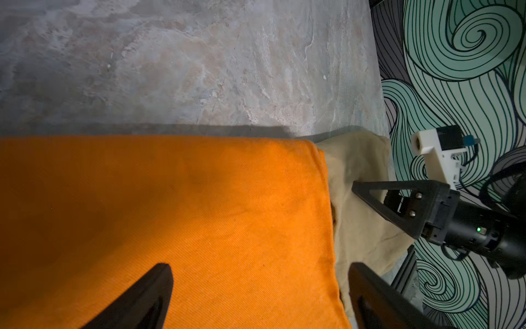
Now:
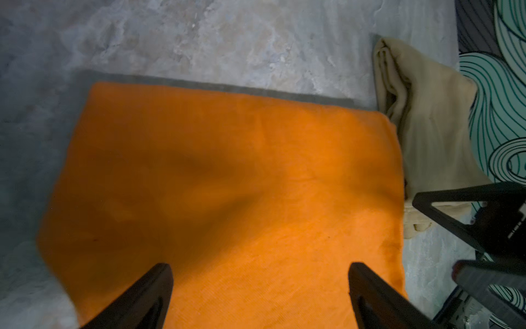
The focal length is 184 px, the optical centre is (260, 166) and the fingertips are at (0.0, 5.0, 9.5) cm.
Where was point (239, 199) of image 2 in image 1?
[161, 247]
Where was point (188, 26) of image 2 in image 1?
[102, 67]
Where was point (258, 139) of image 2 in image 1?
[181, 181]
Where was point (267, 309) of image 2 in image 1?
out of view
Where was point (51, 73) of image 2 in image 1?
out of view
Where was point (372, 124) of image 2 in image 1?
[301, 152]
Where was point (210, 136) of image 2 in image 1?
[123, 185]
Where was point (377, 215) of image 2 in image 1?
[312, 234]
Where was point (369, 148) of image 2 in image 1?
[299, 175]
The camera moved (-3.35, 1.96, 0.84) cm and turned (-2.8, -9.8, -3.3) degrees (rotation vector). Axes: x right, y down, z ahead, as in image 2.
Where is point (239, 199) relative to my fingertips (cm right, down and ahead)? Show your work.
Same point in image 1: (161, 247)
Lens distortion: small
With the camera's turn undone = (161, 247) rotated by (2.8, 9.8, 3.3) degrees = (196, 227)
Parallax in x = 196 - 239 = -43 px
Pixels from centre = 196 - 260 = -64 px
Depth = (focal length · move right - pixels from centre · move ahead) / parallax = (184 · (-3.35) - (-64) · 0.84) / (-43) = (-616.4 - (-53.76)) / (-43) = -562.64 / (-43) = 13.1 cm
Right of the camera = (x - centre x) · depth / focal length = (239 - 260) · 13.1 / 184 = -1.5 cm
Down from the camera = (y - centre y) · depth / focal length = (199 - 166) · 13.1 / 184 = 2.3 cm
Offset = (right, down, depth) - fingertips = (-1.5, 2.3, 13.1) - (0.0, 5.0, 9.5) = (-1.5, -2.7, 3.6) cm
Would closing now pinch that exact spot? no
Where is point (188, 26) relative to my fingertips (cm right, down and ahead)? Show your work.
Same point in image 1: (102, 67)
Lens distortion: small
With the camera's turn undone = (102, 67) rotated by (2.8, 9.8, 3.3) degrees = (152, 60)
Parallax in x = 152 - 188 = -36 px
Pixels from centre = 152 - 260 = -108 px
Depth = (focal length · move right - pixels from centre · move ahead) / parallax = (184 · (-3.35) - (-108) · 0.84) / (-36) = (-616.4 - (-90.72)) / (-36) = -525.68 / (-36) = 14.6 cm
Right of the camera ≈ -5.7 cm
Down from the camera ≈ -10.4 cm
Offset = (right, down, depth) - fingertips = (-5.7, -10.4, 14.6) - (0.0, 5.0, 9.5) = (-5.7, -15.4, 5.1) cm
Would closing now pinch that exact spot? no
